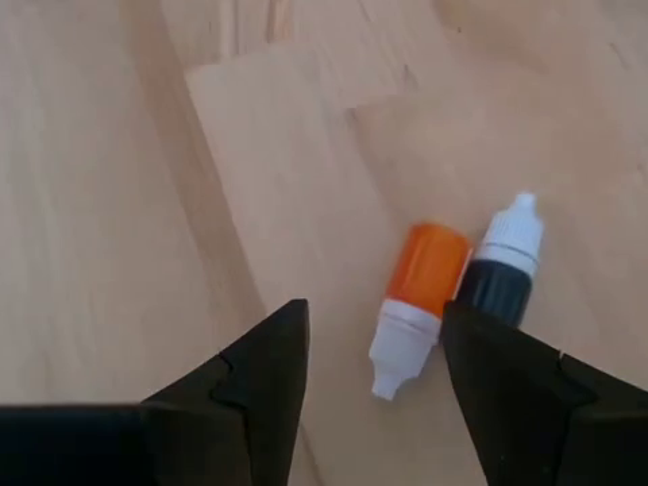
> If the robot finishes with the orange-capped bottle near (415, 304) and moves on to the white cap near (515, 232), is its sideways motion in the image to the left or right?
(A) right (B) left
A
> Reading the photo left to right like a line of English text, do you come to the white cap near (515, 232) before or after the photo's centre?
(A) before (B) after
B
